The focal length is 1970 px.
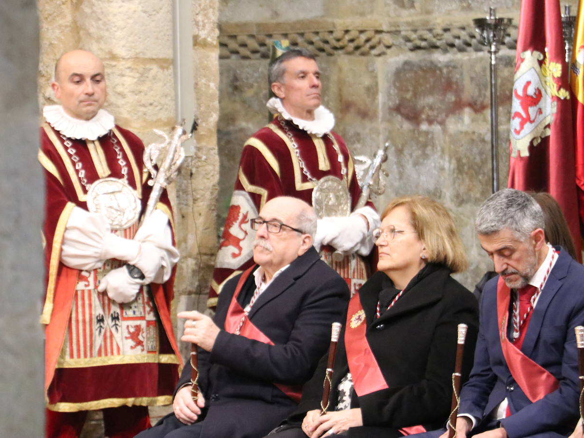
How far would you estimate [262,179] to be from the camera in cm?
844

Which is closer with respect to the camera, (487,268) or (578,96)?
(578,96)

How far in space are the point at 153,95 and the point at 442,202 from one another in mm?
3219

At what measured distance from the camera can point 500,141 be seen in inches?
442

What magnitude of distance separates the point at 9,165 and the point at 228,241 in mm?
6488

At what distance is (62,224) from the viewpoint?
24.5 feet

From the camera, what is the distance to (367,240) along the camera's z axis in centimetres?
856

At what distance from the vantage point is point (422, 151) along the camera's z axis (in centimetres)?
1174

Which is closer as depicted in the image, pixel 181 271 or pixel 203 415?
pixel 203 415

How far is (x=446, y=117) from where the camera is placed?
38.0 ft

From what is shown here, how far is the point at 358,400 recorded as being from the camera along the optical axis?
20.1ft

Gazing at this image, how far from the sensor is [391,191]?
11853 mm

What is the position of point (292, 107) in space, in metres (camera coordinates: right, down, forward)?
(0.00, -0.49, 8.74)

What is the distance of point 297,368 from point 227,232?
2046 mm

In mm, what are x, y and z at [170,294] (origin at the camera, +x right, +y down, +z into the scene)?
(-502, 313, 8168)

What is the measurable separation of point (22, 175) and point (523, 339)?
13.0ft

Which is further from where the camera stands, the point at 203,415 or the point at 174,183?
the point at 174,183

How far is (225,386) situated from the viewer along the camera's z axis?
6.71 metres

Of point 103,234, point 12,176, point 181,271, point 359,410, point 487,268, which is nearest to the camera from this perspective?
point 12,176

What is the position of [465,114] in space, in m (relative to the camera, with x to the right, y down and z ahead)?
(1.01, -0.61, 11.47)

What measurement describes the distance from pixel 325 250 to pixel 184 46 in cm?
133

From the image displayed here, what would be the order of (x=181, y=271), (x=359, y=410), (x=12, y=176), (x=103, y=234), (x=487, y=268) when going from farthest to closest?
1. (x=487, y=268)
2. (x=181, y=271)
3. (x=103, y=234)
4. (x=359, y=410)
5. (x=12, y=176)

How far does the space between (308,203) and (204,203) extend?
3.07 feet
